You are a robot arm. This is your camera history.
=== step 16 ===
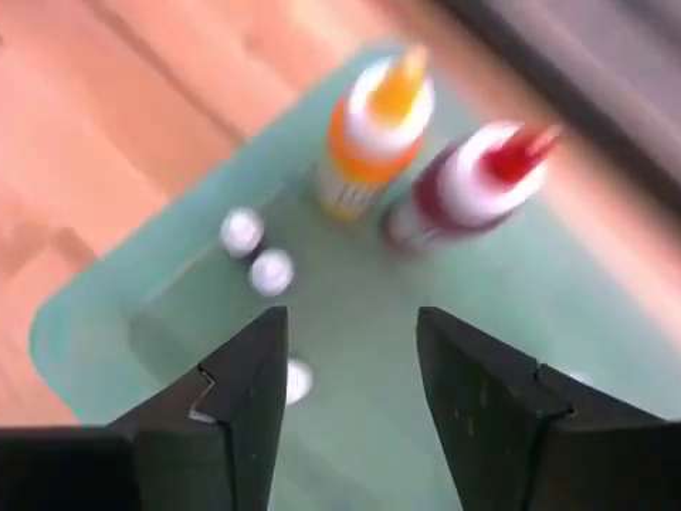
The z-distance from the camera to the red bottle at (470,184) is 0.153 m.
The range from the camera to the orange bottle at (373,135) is 0.152 m.
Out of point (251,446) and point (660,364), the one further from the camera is point (660,364).
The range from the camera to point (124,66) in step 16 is 0.235 m.
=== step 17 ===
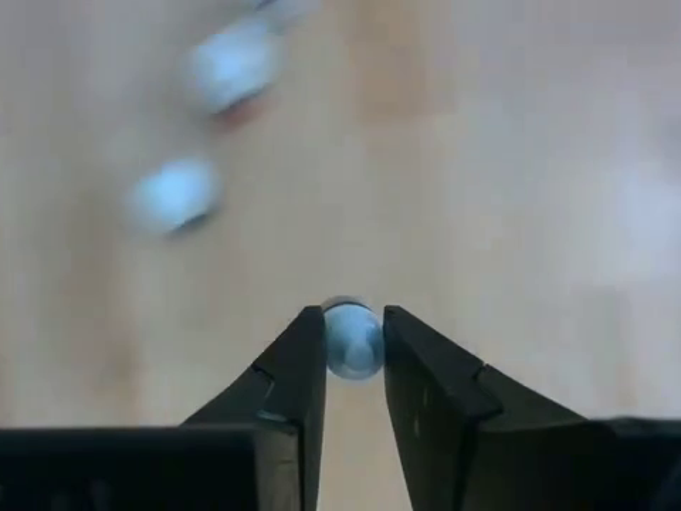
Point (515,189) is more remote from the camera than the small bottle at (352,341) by 0.083 m.
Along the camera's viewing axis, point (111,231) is 0.159 m out.
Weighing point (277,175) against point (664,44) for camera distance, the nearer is point (277,175).
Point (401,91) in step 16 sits 0.140 m from the camera.
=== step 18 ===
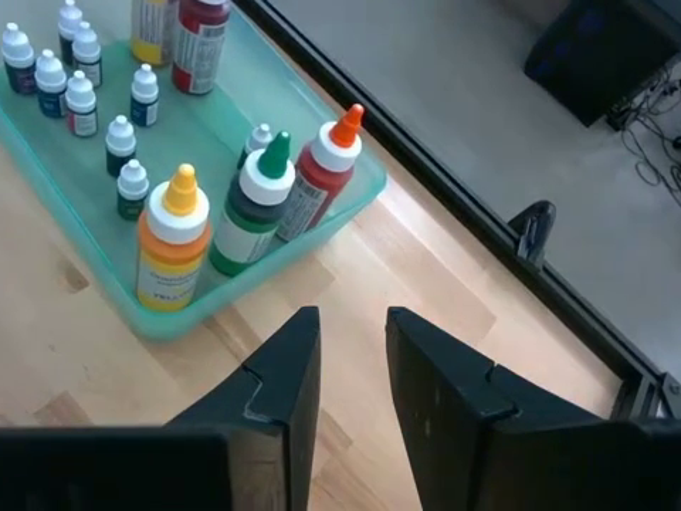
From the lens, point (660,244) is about 2.265 m away.
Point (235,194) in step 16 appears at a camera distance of 0.233 m.
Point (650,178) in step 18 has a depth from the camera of 2.531 m.
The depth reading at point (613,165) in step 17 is 0.192 m.
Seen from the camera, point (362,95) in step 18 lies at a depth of 0.428 m.
